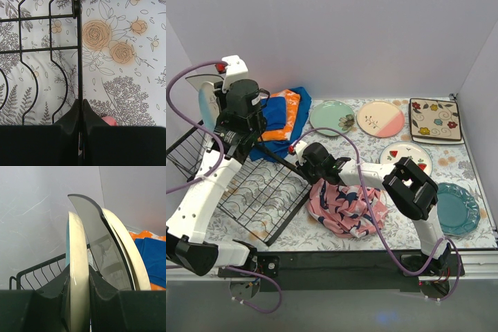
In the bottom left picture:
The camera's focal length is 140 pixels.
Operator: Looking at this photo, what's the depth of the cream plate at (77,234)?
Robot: about 13.2 centimeters
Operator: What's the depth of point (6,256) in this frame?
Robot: about 38.6 centimeters
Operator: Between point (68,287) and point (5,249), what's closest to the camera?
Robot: point (68,287)
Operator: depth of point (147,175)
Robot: about 46.1 centimeters
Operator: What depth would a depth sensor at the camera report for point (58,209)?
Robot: about 46.8 centimeters
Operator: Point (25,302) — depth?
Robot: about 3.2 centimeters
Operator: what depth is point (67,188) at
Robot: about 46.3 centimeters
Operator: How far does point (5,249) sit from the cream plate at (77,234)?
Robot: about 32.4 centimeters
